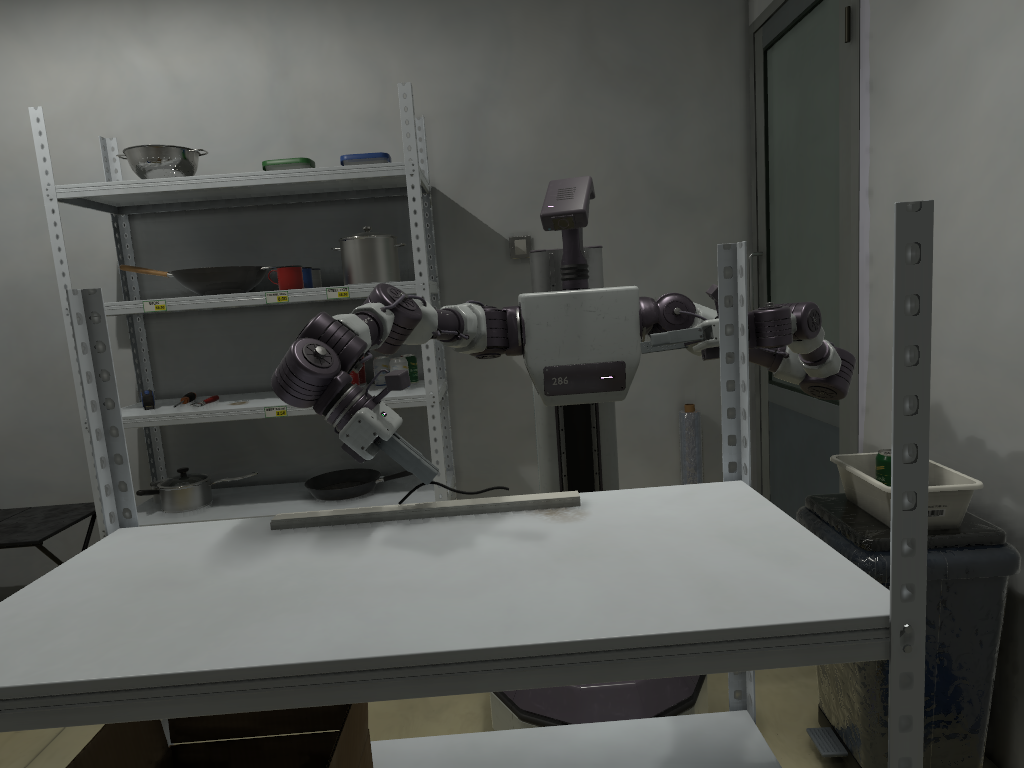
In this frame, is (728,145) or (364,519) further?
(728,145)

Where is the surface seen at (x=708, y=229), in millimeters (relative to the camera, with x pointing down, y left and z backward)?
(-609, -774, -2511)

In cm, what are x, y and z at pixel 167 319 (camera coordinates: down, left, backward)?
(-25.3, 135.2, -250.2)

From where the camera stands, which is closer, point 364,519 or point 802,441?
point 364,519

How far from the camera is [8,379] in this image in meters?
2.517

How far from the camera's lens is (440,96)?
241.7 cm

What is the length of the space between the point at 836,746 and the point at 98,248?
287.8 centimetres

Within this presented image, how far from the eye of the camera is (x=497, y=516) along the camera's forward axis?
33.48 inches

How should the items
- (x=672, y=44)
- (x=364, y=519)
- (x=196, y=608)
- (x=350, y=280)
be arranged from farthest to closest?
(x=672, y=44), (x=350, y=280), (x=364, y=519), (x=196, y=608)

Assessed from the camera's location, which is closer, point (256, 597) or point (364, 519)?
point (256, 597)

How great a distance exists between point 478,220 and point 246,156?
911 millimetres

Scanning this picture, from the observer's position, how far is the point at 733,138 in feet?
8.092

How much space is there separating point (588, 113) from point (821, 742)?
2141 mm

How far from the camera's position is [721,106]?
244.9 cm

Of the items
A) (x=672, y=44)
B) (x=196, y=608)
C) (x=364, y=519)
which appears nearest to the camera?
(x=196, y=608)

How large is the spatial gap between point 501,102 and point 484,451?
1361 millimetres

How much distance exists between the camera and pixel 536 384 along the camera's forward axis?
55.44 inches

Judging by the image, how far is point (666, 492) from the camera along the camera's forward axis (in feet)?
2.949

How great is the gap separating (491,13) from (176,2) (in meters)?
1.159

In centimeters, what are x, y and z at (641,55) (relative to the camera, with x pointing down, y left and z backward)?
(-124.5, -49.1, -241.6)

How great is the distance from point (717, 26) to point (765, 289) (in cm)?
100.8

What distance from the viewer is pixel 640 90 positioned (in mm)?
2433

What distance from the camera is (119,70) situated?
2373 millimetres
